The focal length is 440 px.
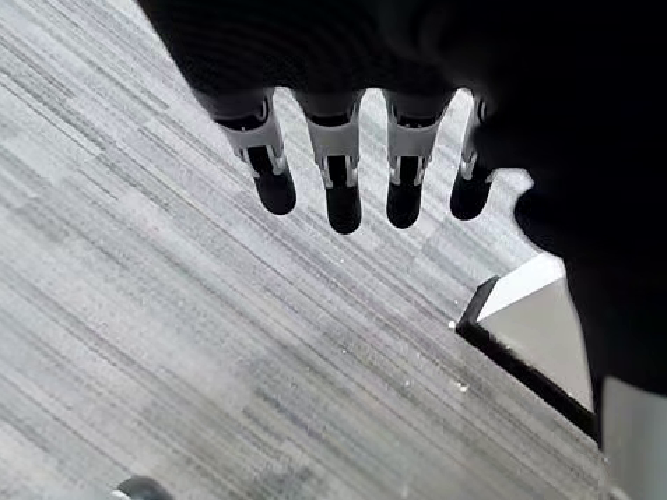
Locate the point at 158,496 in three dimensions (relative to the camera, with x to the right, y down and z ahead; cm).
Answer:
(-20.9, 29.7, 52.2)

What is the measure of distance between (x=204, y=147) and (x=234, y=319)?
304 mm

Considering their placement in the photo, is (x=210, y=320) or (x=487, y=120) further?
(x=210, y=320)

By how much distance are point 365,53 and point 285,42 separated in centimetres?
1.3

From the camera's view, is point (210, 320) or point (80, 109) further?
point (80, 109)

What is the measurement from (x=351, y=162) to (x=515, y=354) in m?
0.598

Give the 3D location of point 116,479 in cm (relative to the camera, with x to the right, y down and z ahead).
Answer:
(-25.7, 27.4, 52.2)

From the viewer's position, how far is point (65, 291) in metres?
0.608

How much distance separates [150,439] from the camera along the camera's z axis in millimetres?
549

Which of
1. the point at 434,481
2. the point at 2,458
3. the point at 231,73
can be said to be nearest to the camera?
the point at 231,73

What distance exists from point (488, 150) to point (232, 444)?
58.8 centimetres

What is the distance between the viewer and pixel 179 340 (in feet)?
2.000

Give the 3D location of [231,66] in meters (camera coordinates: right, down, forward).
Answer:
(-0.018, -0.032, 0.081)

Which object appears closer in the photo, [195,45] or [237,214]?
[195,45]

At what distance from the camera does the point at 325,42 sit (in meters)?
0.073

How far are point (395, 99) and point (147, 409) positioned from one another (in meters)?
0.566

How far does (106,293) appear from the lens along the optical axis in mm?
617

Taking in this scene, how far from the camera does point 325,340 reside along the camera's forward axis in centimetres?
65.4

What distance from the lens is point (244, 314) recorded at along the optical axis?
64.3 centimetres

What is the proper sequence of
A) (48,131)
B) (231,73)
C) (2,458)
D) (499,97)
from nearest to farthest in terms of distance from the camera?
(499,97), (231,73), (2,458), (48,131)

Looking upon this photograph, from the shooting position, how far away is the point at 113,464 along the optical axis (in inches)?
20.83

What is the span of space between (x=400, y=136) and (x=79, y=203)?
25.66 inches

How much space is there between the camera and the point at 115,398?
56.2cm
